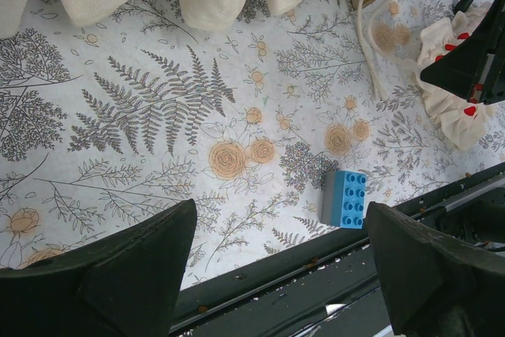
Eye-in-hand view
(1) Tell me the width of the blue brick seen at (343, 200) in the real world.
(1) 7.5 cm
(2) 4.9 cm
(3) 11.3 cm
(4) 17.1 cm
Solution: (2)
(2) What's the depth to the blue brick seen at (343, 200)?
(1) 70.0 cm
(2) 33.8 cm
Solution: (2)
